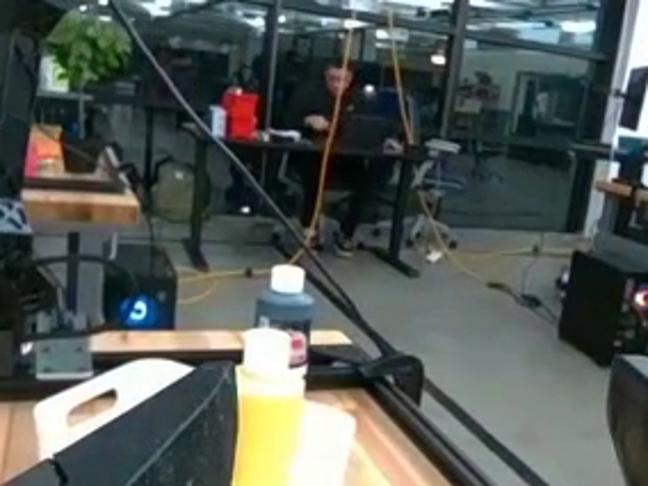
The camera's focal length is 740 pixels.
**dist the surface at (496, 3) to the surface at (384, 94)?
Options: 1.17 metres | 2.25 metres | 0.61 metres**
1.17 metres

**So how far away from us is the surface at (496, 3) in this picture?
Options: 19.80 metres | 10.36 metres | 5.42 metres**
5.42 metres

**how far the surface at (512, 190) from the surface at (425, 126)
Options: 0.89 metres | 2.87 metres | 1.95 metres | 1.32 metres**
0.89 metres

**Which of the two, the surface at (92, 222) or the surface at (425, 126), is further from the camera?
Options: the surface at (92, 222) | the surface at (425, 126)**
the surface at (425, 126)

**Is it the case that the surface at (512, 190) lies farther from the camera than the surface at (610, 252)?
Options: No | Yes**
Yes

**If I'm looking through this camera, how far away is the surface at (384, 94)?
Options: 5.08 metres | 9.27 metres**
5.08 metres

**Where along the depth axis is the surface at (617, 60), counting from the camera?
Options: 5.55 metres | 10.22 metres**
5.55 metres

